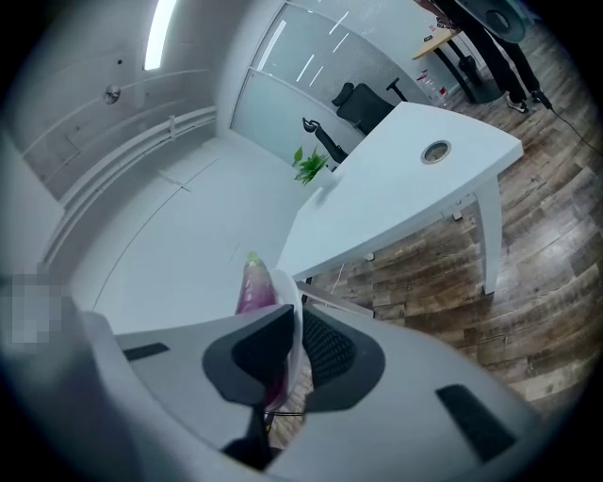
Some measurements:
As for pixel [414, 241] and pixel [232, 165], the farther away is pixel [232, 165].
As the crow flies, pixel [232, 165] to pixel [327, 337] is 2.63 metres.
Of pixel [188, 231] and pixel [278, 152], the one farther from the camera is pixel [278, 152].
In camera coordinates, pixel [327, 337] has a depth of 0.08 metres.
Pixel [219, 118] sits 1.93 metres from the camera.
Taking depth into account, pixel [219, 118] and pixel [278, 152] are 1.32 metres apart.
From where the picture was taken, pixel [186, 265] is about 1.28 metres away.
